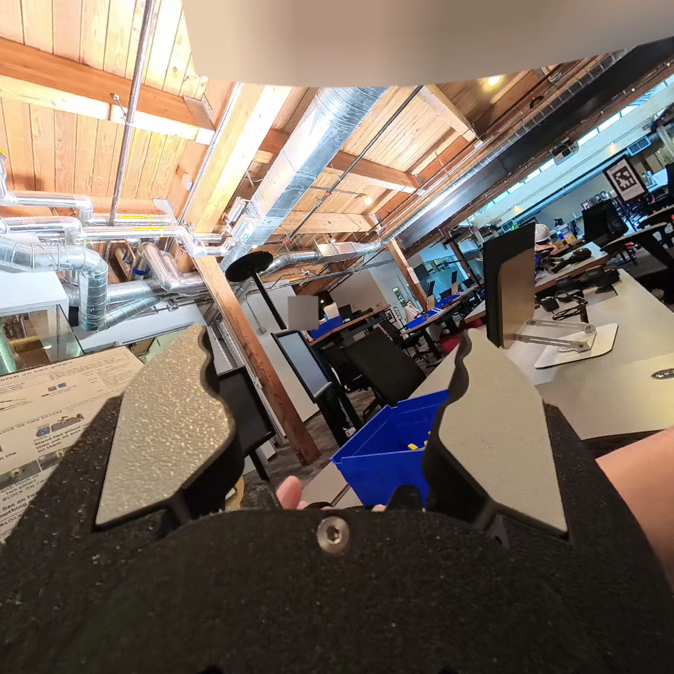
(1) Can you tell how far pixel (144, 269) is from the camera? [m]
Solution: 3.421
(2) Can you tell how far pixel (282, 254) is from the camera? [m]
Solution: 4.622
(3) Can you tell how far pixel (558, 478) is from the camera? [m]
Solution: 0.063
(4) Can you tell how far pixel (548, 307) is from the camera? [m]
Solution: 1.275
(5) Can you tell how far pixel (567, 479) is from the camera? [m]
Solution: 0.063
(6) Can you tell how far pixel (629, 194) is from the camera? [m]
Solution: 2.018
